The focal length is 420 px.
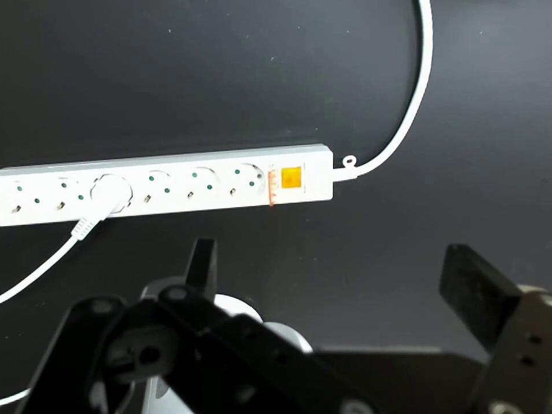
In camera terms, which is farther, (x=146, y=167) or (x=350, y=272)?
(x=350, y=272)

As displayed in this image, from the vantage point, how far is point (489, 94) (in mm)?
445

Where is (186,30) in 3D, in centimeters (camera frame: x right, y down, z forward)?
(-8.4, -16.3, 38.7)

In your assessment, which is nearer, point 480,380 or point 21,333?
point 480,380

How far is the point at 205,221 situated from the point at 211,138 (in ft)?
0.292

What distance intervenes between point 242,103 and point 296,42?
0.251 ft

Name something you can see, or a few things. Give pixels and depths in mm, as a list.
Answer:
- white plug [109, 196]: 374 mm

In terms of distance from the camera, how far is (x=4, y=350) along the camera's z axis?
18.47 inches

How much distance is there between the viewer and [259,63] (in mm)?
405

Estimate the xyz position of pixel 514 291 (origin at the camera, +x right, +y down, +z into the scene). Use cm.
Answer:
(7.2, 2.6, 13.2)

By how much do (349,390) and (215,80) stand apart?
14.62 inches

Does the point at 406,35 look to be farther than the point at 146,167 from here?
Yes

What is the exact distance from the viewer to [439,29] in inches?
16.43

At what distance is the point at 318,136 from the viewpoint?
43.6 centimetres

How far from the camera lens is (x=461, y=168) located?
1.541 feet

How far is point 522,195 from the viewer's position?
49.1cm

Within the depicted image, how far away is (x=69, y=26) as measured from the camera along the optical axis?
1.221 ft

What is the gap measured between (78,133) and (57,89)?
0.043 metres
